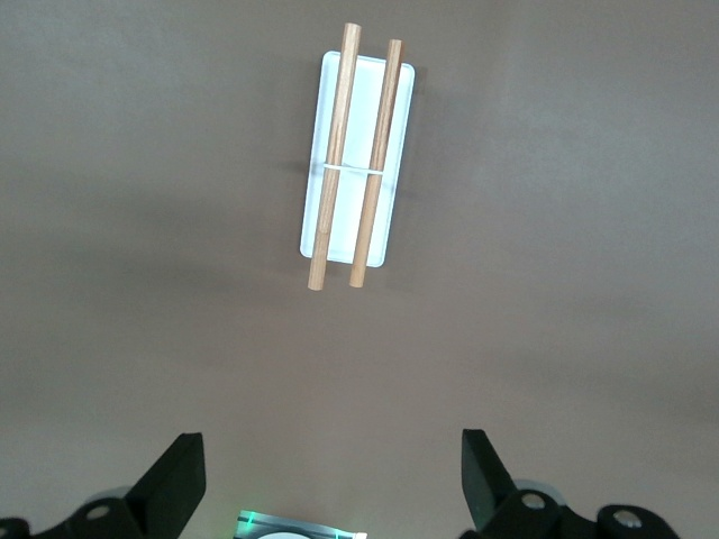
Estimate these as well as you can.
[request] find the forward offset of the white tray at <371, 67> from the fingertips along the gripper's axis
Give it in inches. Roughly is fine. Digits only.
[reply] 14
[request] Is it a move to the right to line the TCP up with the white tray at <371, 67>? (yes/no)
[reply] Yes
